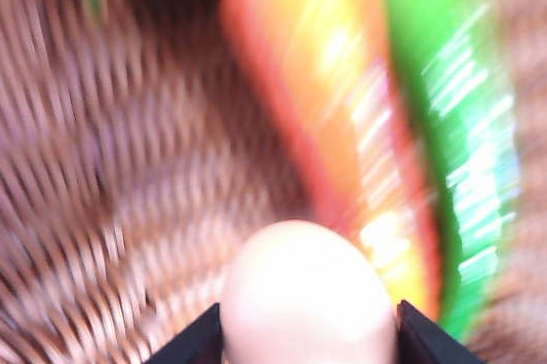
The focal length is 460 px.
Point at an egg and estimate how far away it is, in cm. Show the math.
Location: (309, 327)
Edge pixels: (224, 334), (395, 334)
Span in pixels = 395 - 224 = 171 px
True span ≈ 4.0 cm
Depth = focal length · true span / span in pixels = 460 · 4.0 / 171 = 10.8 cm
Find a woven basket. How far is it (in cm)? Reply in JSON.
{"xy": [133, 163], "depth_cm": 16.7}
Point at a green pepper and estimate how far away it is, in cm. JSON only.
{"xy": [443, 37], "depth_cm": 14.8}
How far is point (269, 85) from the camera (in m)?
0.144
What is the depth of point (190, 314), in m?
0.182
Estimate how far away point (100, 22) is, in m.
0.156
